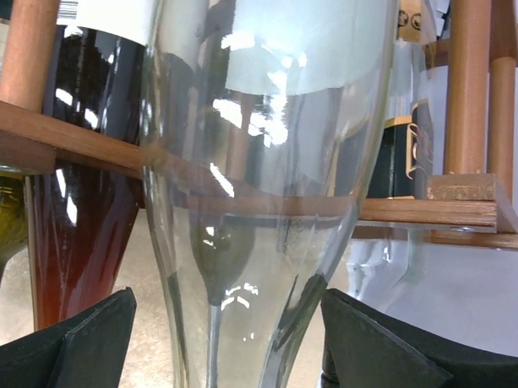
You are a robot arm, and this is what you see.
What is the depth gap between the gripper fingertips and the label @ x=121, y=17, along the approach direction only? Measure in m. Roughly is fine. Number only.
0.10
How much more must the gripper move forward for its fingers to be level with the bottle @ x=84, y=197? Measure in m. Roughly is fine. Number only.
0.05
Relative to my fingertips, how far to the side is the wine rack @ x=14, y=143? Measure in m. Roughly is fine. Number only. Positive means right.
-0.06
